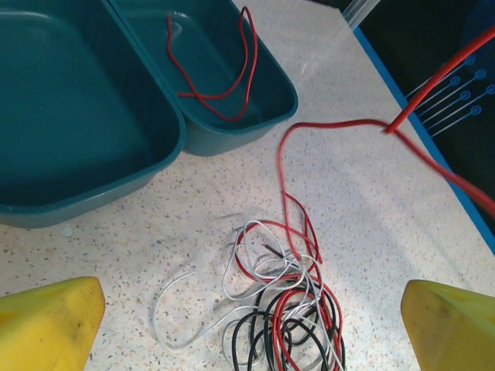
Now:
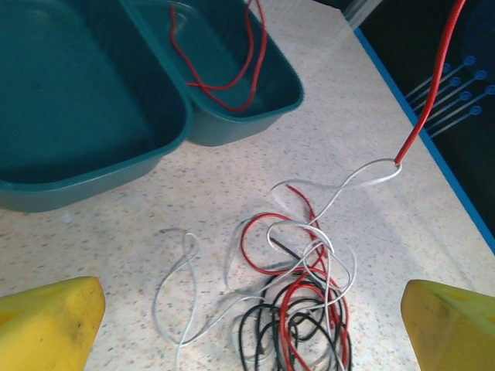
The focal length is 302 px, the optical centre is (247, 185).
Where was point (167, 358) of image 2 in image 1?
[164, 364]
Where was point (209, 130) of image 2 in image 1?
[203, 142]
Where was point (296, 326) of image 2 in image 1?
[289, 331]
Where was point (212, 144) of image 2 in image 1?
[208, 154]
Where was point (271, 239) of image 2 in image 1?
[266, 246]
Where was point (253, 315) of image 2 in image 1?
[247, 321]
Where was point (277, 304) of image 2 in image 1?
[270, 311]
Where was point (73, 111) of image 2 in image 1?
[73, 127]
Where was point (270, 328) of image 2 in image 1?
[263, 334]
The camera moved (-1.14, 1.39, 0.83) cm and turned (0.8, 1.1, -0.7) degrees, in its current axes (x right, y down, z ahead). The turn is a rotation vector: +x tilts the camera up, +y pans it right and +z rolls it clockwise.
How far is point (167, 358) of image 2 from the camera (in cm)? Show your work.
Same point in image 1: (164, 364)
Lens distortion: small
Without the rotation = (164, 364) rotated by (-0.8, -1.1, 0.7) degrees = (155, 370)
Disparity in x = 155 - 167 = -12 px
Pixels from centre = 155 - 247 = -92 px
Depth = (focal length * move right - pixels from centre * move ahead) / disparity = (302 * (-1.14) - (-92) * 0.83) / (-12) = (-344.28 - (-76.36)) / (-12) = -267.92 / (-12) = 22.3 cm
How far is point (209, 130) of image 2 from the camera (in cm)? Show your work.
Same point in image 1: (203, 142)
Lens distortion: small
Without the rotation = (203, 142) rotated by (-0.8, -1.1, 0.7) degrees = (198, 146)
Disparity in y = 146 - 130 = 16 px
Pixels from centre = 146 - 185 = -39 px
Depth = (focal length * move down - pixels from centre * move ahead) / disparity = (302 * 1.39 - (-39) * 0.83) / 16 = (419.78 - (-32.37)) / 16 = 452.15 / 16 = 28.3 cm
